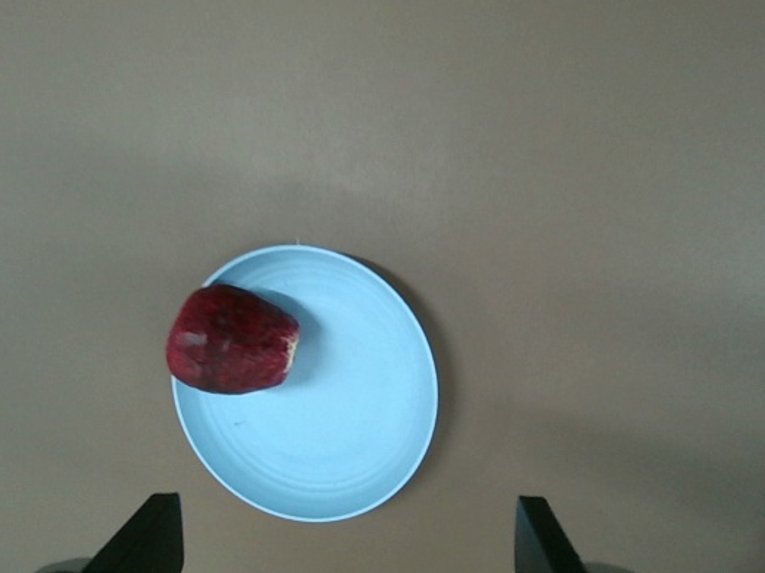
Operator: In a per-half count of items, which half's total, right or left, does the dark red apple not add to?
Robot: right
Operator: Which way, right or left, should the robot turn its wrist to bring the dark red apple to the middle of the picture?
Robot: left
